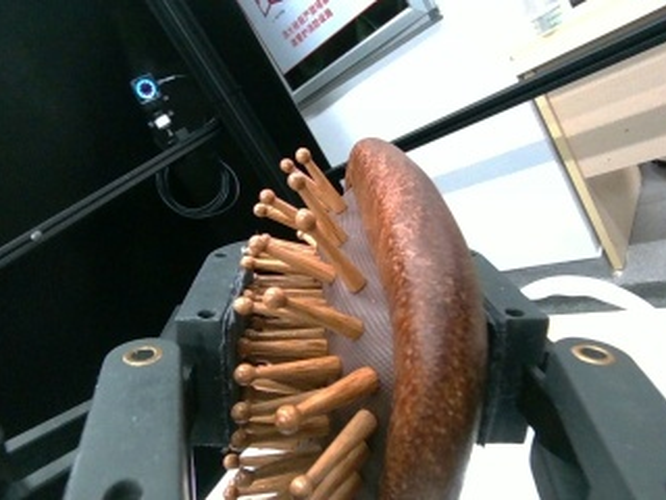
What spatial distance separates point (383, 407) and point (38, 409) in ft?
4.24

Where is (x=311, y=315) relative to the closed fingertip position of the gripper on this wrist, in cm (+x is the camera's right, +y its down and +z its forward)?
(-0.5, 0.6, -2.6)

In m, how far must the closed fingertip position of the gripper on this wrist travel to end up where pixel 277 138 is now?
1.42

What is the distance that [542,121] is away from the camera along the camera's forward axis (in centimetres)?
126.3

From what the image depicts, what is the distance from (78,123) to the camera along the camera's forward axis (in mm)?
1214

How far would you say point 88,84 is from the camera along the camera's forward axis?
1.24 metres

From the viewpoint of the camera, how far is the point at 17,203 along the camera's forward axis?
1088 mm

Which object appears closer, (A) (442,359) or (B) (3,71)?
(A) (442,359)

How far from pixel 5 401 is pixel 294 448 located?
126.2 cm

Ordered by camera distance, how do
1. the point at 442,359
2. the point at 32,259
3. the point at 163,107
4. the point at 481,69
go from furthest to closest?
the point at 163,107 > the point at 481,69 > the point at 32,259 > the point at 442,359

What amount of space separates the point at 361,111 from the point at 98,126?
0.81m

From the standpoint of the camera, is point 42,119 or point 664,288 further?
point 664,288

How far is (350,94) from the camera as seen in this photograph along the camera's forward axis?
58.90 inches

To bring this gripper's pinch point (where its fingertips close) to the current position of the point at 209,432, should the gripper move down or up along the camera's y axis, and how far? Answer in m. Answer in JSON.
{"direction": "down", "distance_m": 0.027}

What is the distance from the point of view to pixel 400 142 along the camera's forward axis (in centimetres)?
117.4

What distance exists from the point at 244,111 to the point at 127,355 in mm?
1463

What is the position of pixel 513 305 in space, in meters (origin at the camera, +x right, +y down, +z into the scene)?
(0.033, 0.010, 0.085)

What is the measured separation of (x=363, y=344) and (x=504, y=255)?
62.21 inches

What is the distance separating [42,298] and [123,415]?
4.156 ft

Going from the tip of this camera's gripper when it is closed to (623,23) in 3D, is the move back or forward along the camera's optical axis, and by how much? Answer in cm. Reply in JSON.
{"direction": "forward", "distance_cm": 90.0}

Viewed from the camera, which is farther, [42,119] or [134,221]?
[134,221]

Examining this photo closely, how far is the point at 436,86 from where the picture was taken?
1.33 meters

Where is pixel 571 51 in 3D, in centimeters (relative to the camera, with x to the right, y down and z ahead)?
(55.3, -46.4, 108.6)

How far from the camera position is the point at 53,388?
1.10 metres

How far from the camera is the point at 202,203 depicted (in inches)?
57.90

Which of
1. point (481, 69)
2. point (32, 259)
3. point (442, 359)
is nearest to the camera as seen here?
point (442, 359)

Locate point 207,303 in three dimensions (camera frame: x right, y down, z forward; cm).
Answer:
(-2.4, 1.0, 8.4)
